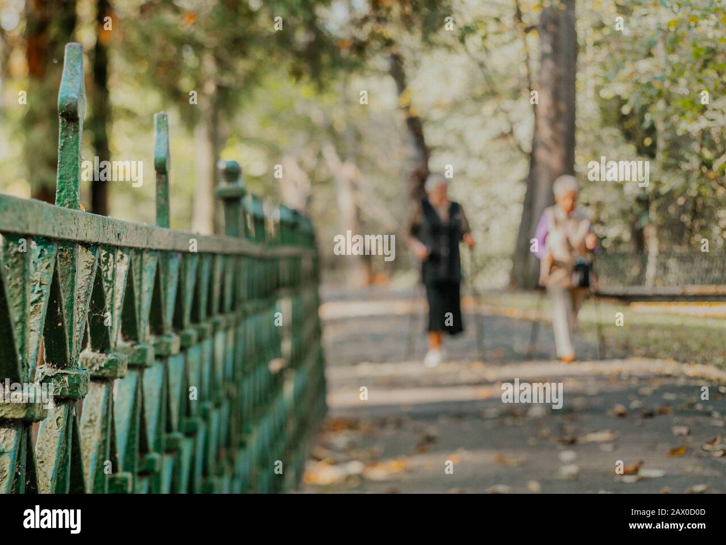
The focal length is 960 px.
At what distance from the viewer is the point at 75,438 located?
2190 millimetres

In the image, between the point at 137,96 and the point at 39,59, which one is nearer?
the point at 39,59

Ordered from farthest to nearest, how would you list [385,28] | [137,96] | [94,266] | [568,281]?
[137,96], [385,28], [568,281], [94,266]

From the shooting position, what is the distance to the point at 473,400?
8608 millimetres

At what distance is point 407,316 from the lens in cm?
2019

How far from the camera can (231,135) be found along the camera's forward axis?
23.1 metres

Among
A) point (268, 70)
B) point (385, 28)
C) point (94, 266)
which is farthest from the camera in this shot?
point (268, 70)

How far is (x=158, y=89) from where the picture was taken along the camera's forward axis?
46.8ft

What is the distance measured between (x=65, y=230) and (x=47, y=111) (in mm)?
10337

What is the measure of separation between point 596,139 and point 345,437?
6428 mm

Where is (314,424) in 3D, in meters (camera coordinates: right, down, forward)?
(-0.46, 1.45, 9.12)

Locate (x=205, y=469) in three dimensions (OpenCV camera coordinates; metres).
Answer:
(-0.66, 0.82, 4.00)

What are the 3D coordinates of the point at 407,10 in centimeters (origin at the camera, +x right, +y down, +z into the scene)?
(23, -136, 497)

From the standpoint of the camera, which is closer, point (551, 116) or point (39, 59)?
point (551, 116)

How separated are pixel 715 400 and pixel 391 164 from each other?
35.9m

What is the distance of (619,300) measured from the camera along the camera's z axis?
3050 millimetres

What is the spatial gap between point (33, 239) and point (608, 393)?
2.09 m

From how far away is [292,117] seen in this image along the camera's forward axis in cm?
2908

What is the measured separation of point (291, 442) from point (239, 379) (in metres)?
2.25

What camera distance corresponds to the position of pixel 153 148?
3.21 m

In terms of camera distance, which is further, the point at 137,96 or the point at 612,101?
the point at 137,96

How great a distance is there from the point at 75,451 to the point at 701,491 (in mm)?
1475

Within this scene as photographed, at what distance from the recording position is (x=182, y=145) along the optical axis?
29.9 meters
